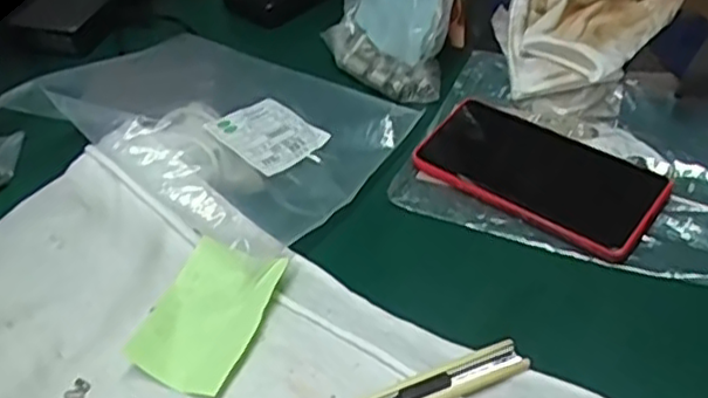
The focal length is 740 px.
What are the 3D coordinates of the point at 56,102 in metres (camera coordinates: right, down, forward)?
(-0.197, -0.064, 0.495)

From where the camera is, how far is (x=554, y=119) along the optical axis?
54.4 centimetres

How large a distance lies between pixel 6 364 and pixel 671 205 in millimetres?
414

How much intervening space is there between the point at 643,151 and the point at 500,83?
0.145 metres

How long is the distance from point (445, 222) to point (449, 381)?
0.132 meters

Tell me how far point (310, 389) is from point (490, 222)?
169mm

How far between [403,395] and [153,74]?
0.327m

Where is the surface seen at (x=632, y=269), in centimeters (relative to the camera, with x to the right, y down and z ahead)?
(17.1, 4.3, 44.6)

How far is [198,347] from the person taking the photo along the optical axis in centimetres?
41.9

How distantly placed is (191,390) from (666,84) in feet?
1.356

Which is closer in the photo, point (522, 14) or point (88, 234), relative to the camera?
point (88, 234)

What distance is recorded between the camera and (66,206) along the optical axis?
18.54 inches

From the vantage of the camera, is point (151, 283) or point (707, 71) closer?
point (151, 283)

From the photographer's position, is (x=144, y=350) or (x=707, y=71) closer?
(x=144, y=350)

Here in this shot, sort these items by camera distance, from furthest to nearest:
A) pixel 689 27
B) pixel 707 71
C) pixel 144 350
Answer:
pixel 689 27 → pixel 707 71 → pixel 144 350

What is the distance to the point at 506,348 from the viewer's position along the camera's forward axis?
15.62 inches

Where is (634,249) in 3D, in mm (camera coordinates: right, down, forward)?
(176, 32, 455)

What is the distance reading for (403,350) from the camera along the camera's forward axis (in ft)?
1.358

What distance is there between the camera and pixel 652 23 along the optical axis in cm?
59.3

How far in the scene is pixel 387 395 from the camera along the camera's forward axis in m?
0.386

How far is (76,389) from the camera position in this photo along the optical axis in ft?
1.358

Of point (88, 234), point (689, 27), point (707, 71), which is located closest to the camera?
point (88, 234)

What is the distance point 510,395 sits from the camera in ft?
1.276
